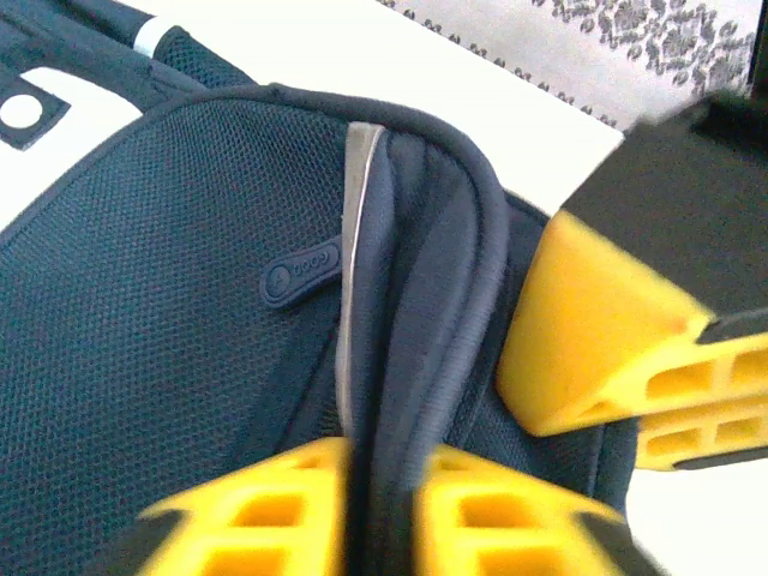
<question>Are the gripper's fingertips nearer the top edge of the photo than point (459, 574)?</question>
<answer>Yes.</answer>
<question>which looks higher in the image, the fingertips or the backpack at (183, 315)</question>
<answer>The backpack at (183, 315).</answer>
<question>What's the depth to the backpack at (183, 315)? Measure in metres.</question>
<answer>0.146m.</answer>
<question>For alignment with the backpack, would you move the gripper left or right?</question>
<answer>Left.</answer>
